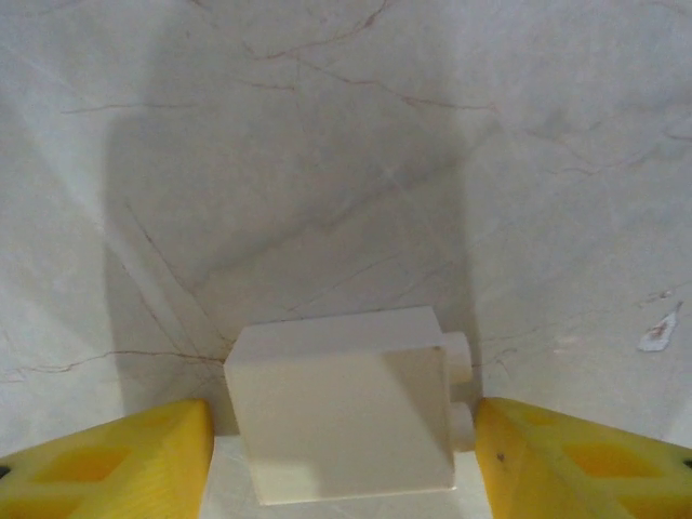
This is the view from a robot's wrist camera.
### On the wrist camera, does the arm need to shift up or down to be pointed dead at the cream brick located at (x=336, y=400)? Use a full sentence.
To be aimed dead at the cream brick located at (x=336, y=400), I should move in my camera view up.

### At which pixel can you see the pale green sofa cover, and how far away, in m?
This image doesn't seem to have a pale green sofa cover in it.

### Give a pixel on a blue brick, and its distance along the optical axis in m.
I'd need a view that shows the blue brick, and this one doesn't.

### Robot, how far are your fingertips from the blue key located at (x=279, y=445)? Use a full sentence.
I can't spot any blue key.

